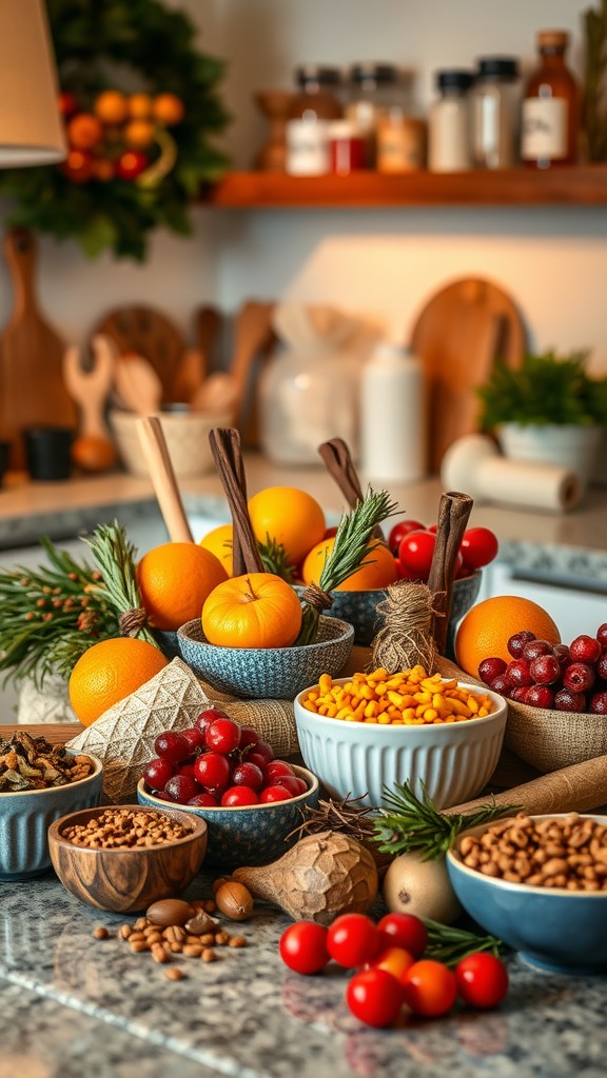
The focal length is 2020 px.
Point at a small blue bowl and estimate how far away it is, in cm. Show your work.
Location: (248, 824)
Edges: (139, 803), (301, 822)
Size in the image = sqrt((301 - 139)**2 + (822 - 803)**2) = 163 px
Actual size ~ 10.9 cm
Distance = focal length * actual size / size in the image = 2020 * 10.9 / 163 = 135.1 cm
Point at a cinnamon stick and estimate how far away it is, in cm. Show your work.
Location: (447, 559)
Edges: (438, 653), (453, 491)
Size in the image = sqrt((453 - 438)**2 + (653 - 491)**2) = 163 px
Actual size ~ 12.2 cm
Distance = focal length * actual size / size in the image = 2020 * 12.2 / 163 = 151.2 cm
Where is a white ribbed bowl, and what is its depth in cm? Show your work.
Location: (403, 754)
Edges: (301, 754), (497, 754)
Size in the image = 497 - 301 = 196 px
Actual size ~ 13.3 cm
Distance = focal length * actual size / size in the image = 2020 * 13.3 / 196 = 137.1 cm
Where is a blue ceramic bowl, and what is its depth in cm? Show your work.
Location: (371, 618)
Edges: (299, 594), (474, 600)
Size in the image = sqrt((474 - 299)**2 + (600 - 594)**2) = 175 px
Actual size ~ 13.7 cm
Distance = focal length * actual size / size in the image = 2020 * 13.7 / 175 = 158.1 cm
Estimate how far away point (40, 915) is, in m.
1.31
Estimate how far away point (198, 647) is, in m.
1.47
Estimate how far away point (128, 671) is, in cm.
148.4
